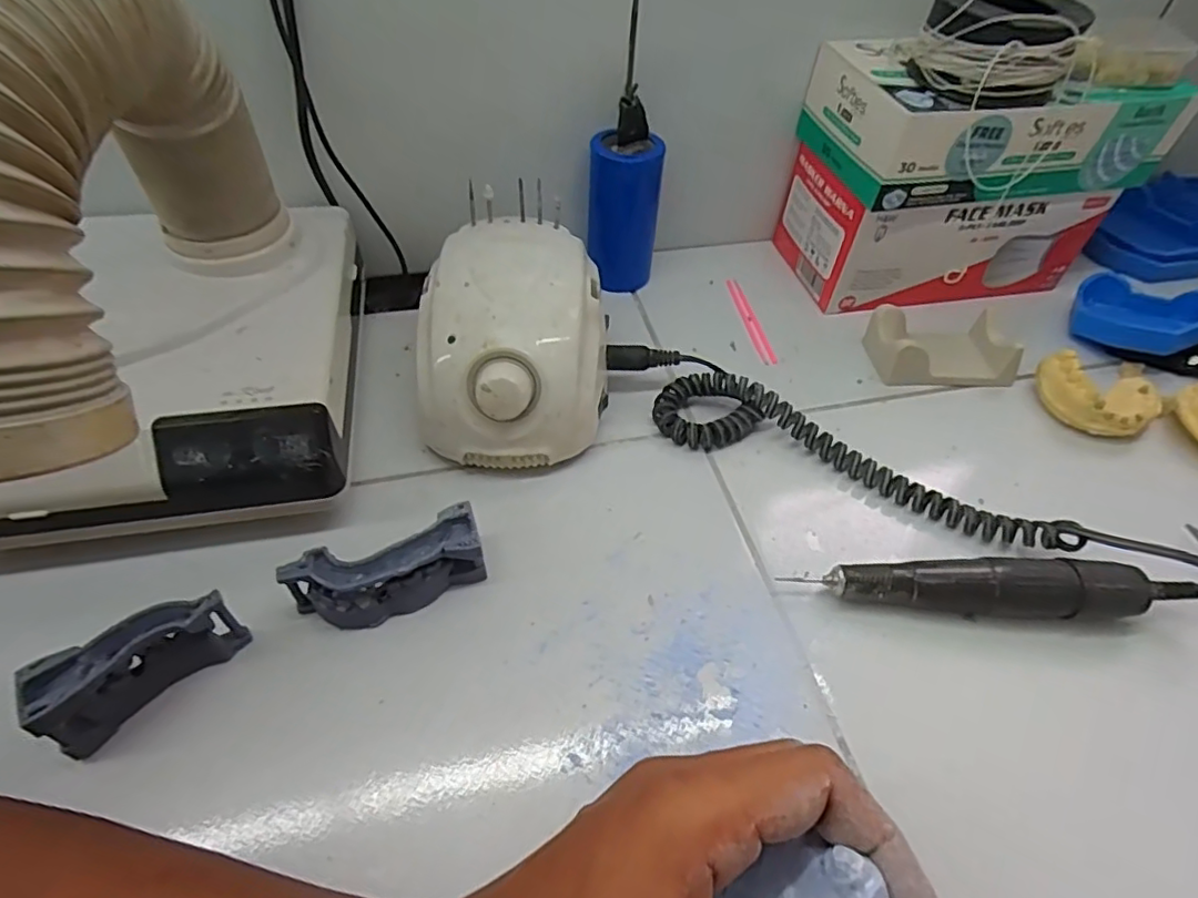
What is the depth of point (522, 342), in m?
0.326
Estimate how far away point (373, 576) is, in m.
0.283
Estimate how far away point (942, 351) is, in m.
0.413
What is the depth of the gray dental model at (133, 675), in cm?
26.2
